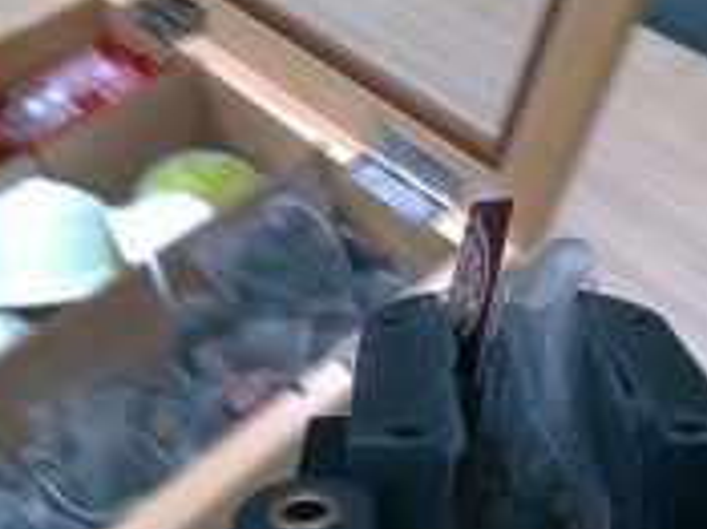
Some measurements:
**Question:** Depth of the spot at (x=179, y=308) from the viewer (m)? Roughly is fine.
**Answer:** 0.29 m

**Question:** Depth of the spot at (x=414, y=256) from the viewer (m)? Roughly is fine.
**Answer:** 0.28 m

**Question:** Depth of the spot at (x=337, y=272) from the viewer (m)? Roughly is fine.
**Answer:** 0.28 m

**Question:** Depth of the spot at (x=82, y=54) from the viewer (m)? Roughly is fine.
**Answer:** 0.37 m

**Question:** Depth of the spot at (x=599, y=90) from the viewer (m)? Roughly is fine.
**Answer:** 0.25 m

